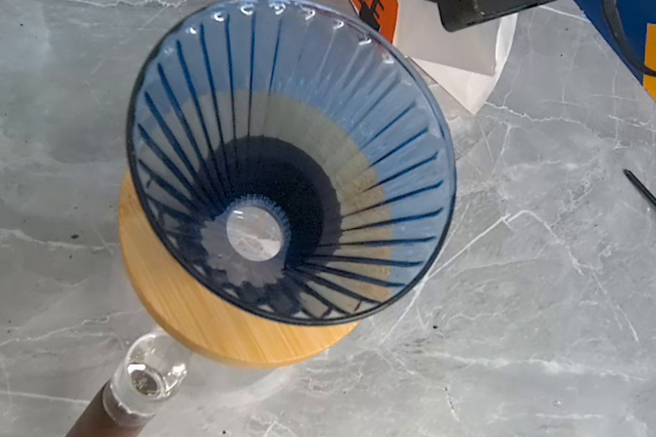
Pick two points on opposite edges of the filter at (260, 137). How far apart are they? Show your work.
Physical size ≈ 9.5 cm
Opposite edges: (152, 54), (429, 266)
Size in pixels = √((429 - 152)² + (266 - 54)²) = 349 px
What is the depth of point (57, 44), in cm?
33.1
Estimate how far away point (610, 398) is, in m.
0.38
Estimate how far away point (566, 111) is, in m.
0.47
